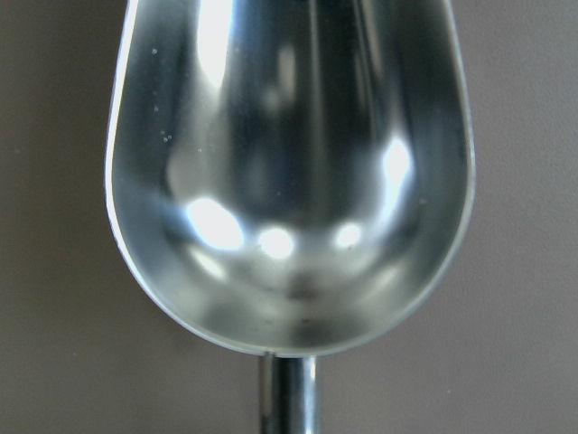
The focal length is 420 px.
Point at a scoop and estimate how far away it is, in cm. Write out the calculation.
Pixel: (290, 180)
Edge pixels: (109, 216), (469, 216)
Size in pixels = 469 - 109 = 360 px
Real size ~ 9.9 cm
Depth = focal length * real size / size in pixels = 420 * 9.9 / 360 = 11.6 cm
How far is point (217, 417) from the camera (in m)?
0.177
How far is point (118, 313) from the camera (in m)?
0.167
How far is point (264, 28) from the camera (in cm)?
12.1
